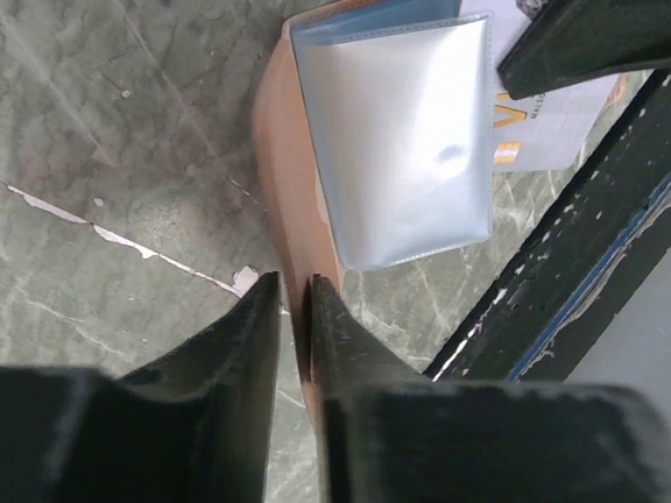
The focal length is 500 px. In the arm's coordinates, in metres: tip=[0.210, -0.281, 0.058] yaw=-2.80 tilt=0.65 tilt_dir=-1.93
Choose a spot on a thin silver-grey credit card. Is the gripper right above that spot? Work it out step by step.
Thin silver-grey credit card: pixel (551, 119)
Going straight down, the gripper lands at: (243, 226)
Offset right in the image ~ 0.093 m
Offset up in the image ~ 0.042 m
Image right, in the arm's axes = (cos(yaw), sin(yaw)) = (cos(-2.80), sin(-2.80)) = (-0.942, -0.335)
Image up, in the arm's axes = (-sin(yaw), cos(yaw)) = (0.335, -0.942)
Move = offset right * image right + offset up * image up = 0.093 * (-0.942, -0.335) + 0.042 * (0.335, -0.942) = (-0.074, -0.071) m
New position = tip + move = (0.210, -0.281) + (-0.074, -0.071) = (0.136, -0.352) m
Distance to move = sqrt((-0.074)**2 + (-0.071)**2) = 0.103 m
Lined up (within 0.02 m)? 0.103 >= 0.02, so no
